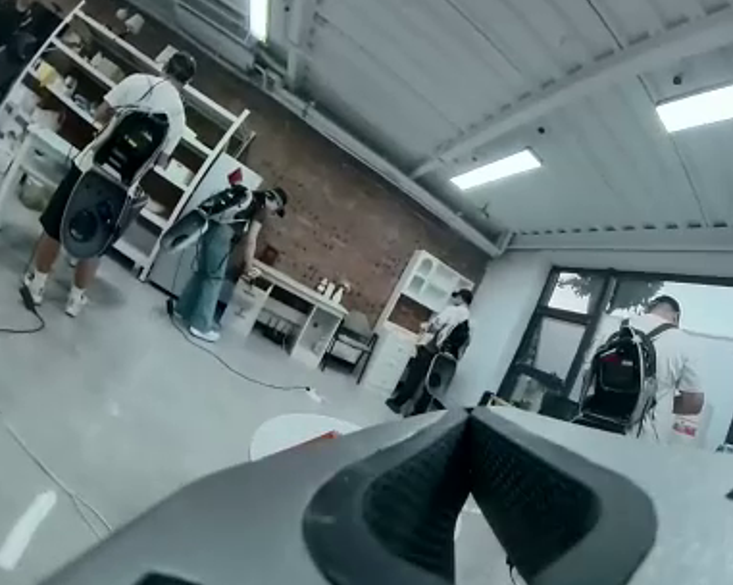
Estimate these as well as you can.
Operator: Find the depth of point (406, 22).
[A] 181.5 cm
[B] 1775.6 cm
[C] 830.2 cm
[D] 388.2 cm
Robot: [A]
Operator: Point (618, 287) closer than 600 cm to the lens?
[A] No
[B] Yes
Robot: [B]
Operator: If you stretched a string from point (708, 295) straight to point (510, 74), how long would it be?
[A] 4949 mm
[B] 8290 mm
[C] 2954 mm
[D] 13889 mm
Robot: [C]
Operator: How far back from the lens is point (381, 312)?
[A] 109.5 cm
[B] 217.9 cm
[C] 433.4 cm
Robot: [C]
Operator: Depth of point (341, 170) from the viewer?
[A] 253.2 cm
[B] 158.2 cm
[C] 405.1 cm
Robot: [C]
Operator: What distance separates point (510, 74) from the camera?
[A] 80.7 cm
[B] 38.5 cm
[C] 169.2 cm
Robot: [C]
